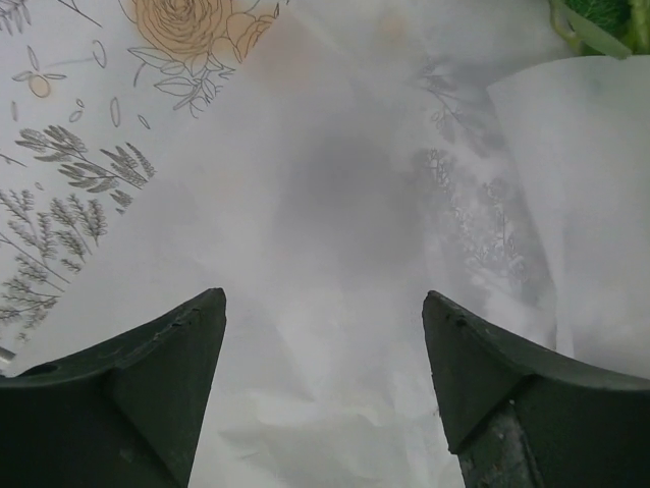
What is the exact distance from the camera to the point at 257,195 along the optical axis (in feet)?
0.648

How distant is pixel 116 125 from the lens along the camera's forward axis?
18.7 centimetres

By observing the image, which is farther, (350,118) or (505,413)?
(350,118)

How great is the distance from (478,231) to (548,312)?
0.067 metres

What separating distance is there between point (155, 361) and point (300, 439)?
0.657ft

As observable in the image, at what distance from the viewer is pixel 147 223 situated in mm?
205

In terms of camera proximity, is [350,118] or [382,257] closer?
[350,118]

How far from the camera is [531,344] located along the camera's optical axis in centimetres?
9.2

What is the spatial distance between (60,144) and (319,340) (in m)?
0.167

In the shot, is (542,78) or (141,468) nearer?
(141,468)

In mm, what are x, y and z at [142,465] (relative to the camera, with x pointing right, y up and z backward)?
(-39, -48, -84)

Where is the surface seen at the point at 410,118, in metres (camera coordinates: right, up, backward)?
(0.039, 0.057, -0.182)

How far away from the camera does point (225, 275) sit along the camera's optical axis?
0.215 metres

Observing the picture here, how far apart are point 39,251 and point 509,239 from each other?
0.820ft

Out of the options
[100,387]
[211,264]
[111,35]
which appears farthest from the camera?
[211,264]

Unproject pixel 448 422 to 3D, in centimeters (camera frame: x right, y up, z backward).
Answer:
(3.7, -5.3, -11.6)

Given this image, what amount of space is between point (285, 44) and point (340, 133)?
4.5 cm

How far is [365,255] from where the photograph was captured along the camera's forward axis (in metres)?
0.208

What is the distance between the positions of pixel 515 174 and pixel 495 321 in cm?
8.4

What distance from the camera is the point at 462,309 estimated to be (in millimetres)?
120

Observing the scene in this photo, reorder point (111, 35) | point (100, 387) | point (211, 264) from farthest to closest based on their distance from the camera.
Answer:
1. point (211, 264)
2. point (111, 35)
3. point (100, 387)

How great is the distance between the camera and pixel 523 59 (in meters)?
0.171

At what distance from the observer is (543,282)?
0.212 metres
